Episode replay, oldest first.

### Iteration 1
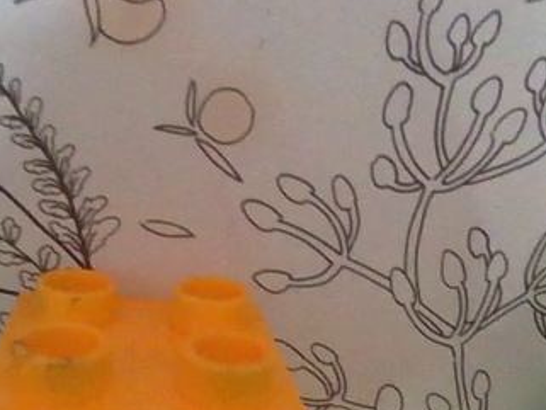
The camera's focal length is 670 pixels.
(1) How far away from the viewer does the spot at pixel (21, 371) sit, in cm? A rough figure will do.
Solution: 6
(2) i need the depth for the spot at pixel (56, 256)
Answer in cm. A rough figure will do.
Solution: 8
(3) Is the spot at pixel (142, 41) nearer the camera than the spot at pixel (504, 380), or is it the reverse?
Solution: spot at pixel (142, 41)

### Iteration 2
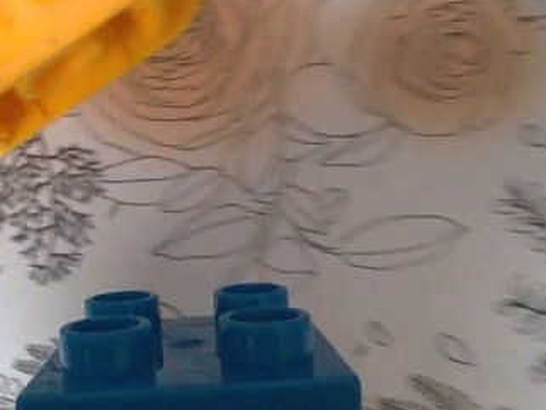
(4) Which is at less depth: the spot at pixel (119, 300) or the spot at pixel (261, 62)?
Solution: spot at pixel (119, 300)
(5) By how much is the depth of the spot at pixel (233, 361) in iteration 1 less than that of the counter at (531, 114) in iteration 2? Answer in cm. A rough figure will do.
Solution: 5

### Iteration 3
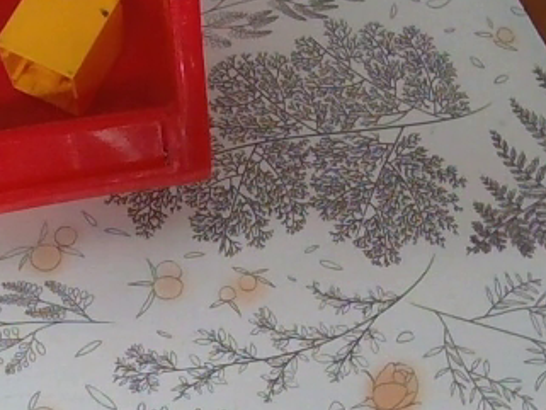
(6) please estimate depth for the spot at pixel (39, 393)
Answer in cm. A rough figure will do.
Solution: 23
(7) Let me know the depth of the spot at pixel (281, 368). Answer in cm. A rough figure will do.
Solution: 25

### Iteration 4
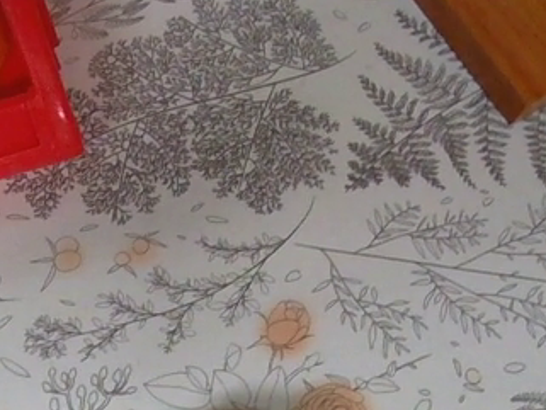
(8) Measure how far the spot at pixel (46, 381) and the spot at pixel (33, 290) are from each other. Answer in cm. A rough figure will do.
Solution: 4

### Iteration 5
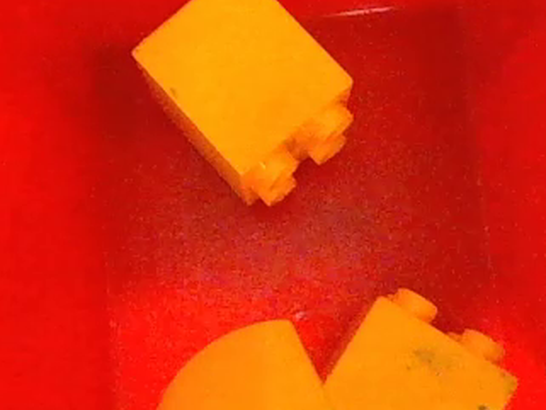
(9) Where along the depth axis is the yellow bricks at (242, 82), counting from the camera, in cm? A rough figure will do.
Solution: 15
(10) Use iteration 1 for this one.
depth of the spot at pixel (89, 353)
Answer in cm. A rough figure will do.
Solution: 6
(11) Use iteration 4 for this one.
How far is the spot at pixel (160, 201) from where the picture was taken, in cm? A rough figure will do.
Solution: 28
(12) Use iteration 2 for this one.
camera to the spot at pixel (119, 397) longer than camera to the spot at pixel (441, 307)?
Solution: no
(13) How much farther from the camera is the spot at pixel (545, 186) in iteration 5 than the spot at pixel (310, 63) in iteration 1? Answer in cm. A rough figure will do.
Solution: 5
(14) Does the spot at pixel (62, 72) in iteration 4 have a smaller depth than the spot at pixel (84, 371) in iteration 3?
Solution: no
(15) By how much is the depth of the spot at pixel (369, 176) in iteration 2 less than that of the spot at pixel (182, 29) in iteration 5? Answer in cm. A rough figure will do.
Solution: 4
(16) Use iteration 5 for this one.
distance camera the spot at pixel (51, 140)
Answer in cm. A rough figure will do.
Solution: 14
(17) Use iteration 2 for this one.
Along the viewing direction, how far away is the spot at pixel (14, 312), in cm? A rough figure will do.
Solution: 10
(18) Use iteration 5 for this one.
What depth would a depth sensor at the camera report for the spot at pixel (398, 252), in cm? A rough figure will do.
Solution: 17
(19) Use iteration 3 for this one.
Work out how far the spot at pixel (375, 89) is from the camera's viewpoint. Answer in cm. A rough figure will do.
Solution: 29
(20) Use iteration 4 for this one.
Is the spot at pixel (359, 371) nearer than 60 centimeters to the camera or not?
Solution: yes
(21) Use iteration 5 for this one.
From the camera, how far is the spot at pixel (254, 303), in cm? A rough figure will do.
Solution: 17
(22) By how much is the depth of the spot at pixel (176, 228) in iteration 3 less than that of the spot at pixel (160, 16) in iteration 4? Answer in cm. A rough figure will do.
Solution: 5
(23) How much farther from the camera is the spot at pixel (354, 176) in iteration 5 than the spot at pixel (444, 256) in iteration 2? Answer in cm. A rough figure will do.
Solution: 6
